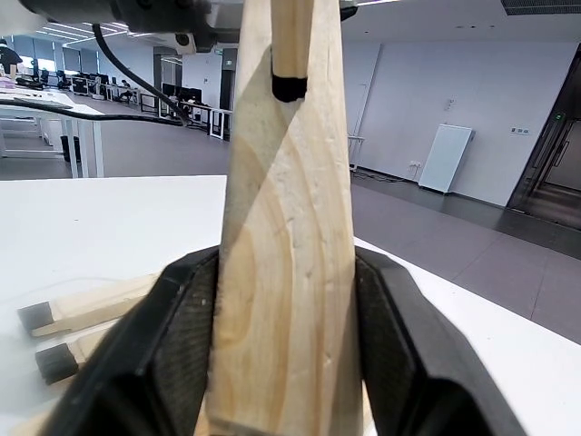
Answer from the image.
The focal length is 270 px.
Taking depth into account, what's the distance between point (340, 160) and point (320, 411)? Around 70 mm.
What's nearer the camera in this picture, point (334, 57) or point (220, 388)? Point (220, 388).
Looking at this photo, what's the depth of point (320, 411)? Around 70 mm.
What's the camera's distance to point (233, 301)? Around 77 mm.
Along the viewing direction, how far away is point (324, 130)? Around 85 mm.
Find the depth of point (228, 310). Around 77 mm.
